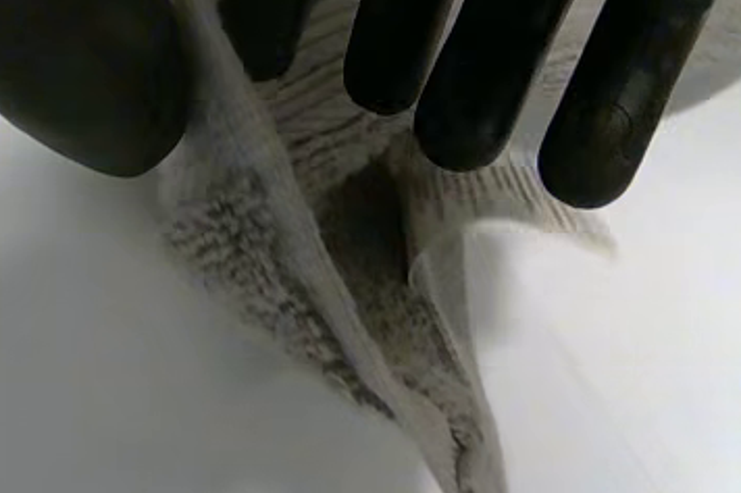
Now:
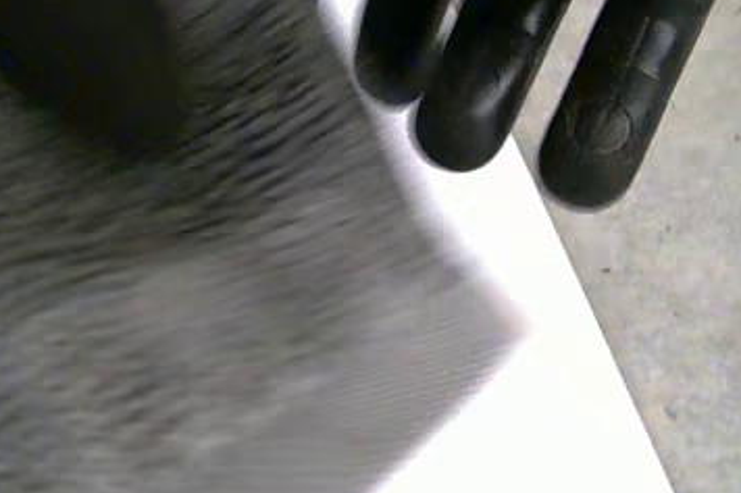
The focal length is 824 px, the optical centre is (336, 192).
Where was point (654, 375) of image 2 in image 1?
out of view
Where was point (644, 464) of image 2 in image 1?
out of view
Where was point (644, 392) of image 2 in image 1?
out of view
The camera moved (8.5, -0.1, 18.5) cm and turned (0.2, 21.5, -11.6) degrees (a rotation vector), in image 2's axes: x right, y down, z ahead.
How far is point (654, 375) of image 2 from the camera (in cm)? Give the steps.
Match in image 1: out of view, so can't triangulate
Depth ≈ 50.0 cm
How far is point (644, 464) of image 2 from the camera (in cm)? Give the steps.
Match in image 1: out of view, so can't triangulate
Depth ≈ 47.7 cm
